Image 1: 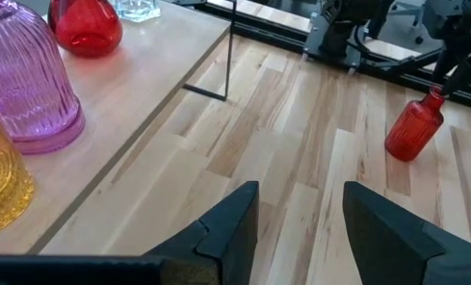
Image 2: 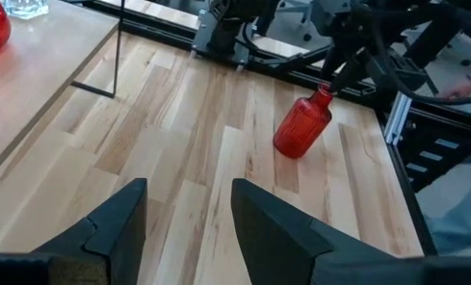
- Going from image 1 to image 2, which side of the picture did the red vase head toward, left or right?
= left
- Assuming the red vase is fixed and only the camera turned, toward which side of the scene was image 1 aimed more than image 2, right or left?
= left
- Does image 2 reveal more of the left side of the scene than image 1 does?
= no
